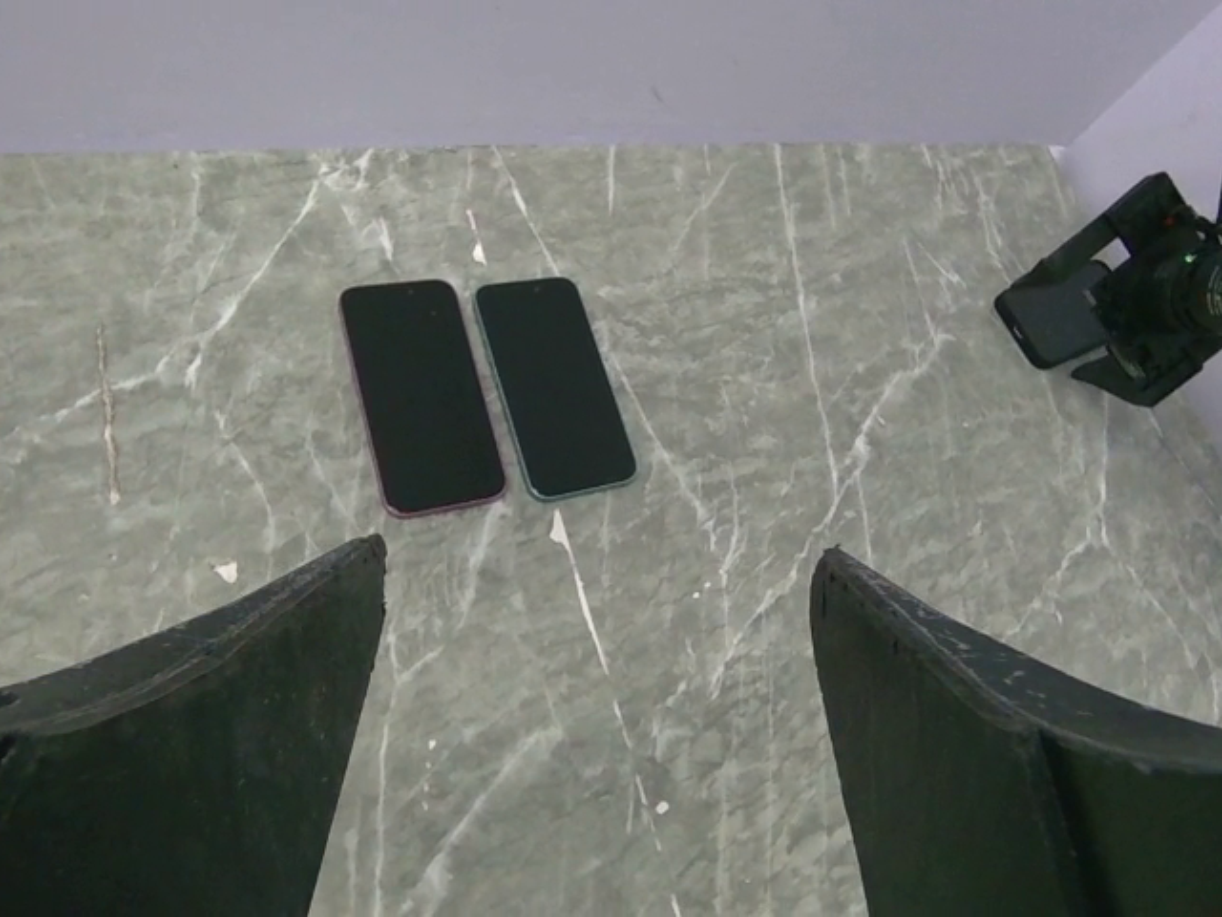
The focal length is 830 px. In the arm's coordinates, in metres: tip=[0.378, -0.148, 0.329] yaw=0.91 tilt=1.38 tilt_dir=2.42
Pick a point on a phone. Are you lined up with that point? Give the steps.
Phone: at (438, 463)
Going straight down, the gripper lands at: (413, 770)
Offset right in the image ≈ -0.009 m, after correcting for the viewing angle (in raw pixels, the point is right of the landing spot)
Offset up in the image ≈ 0.164 m
Image right, in the arm's axes = (cos(yaw), sin(yaw)) = (cos(0.91), sin(0.91)) = (0.614, 0.790)
Image up, in the arm's axes = (-sin(yaw), cos(yaw)) = (-0.790, 0.614)
Move = offset right × image right + offset up × image up = -0.009 × (0.614, 0.790) + 0.164 × (-0.790, 0.614) = (-0.135, 0.094) m
Goal = tip + move = (0.378, -0.148) + (-0.135, 0.094) = (0.243, -0.054) m
Distance to move = √((-0.135)² + 0.094²) = 0.165 m
Lined up (within 0.02 m)? 0.165 ≥ 0.02, so no
